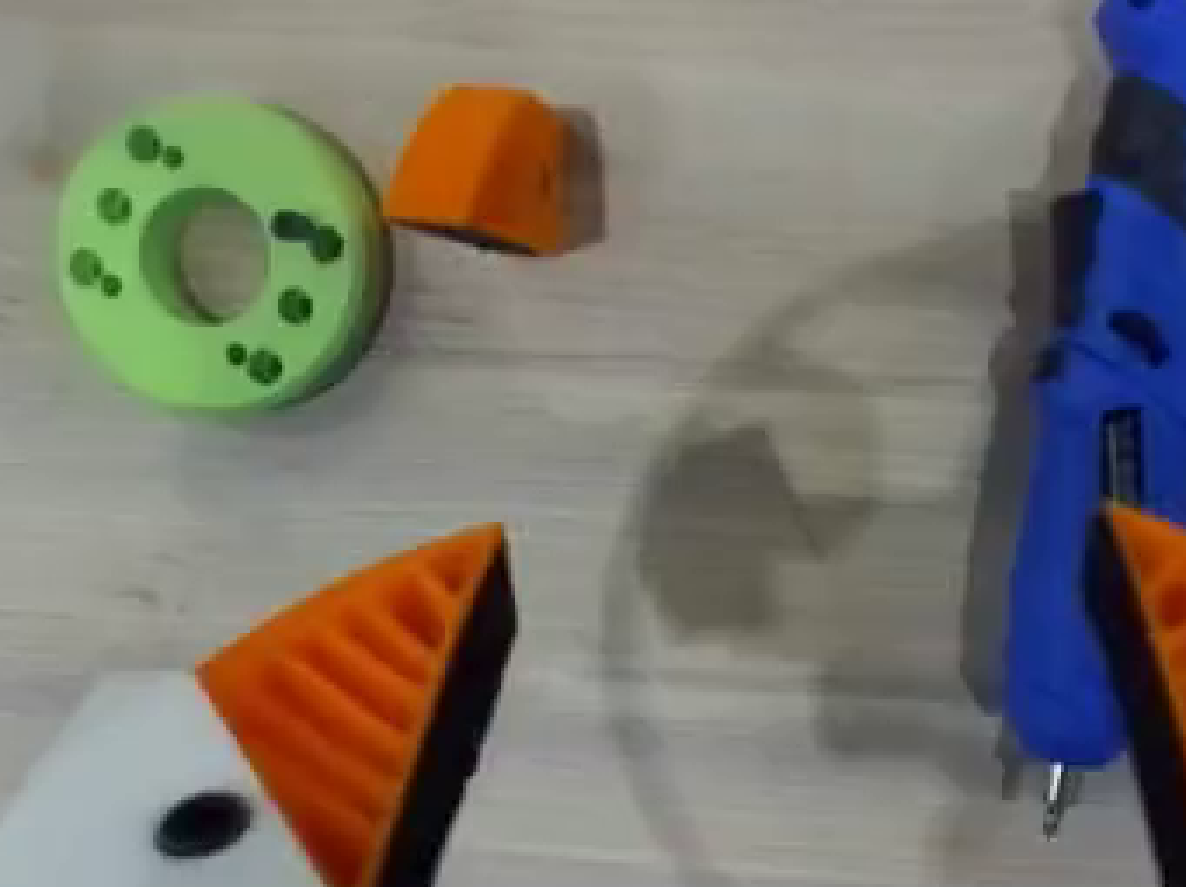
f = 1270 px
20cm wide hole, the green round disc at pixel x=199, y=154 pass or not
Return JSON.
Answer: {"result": true}
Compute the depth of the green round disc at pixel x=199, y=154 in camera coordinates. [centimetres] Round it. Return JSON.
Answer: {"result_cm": 35}
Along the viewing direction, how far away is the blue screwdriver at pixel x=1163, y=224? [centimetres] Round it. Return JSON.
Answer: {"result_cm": 32}
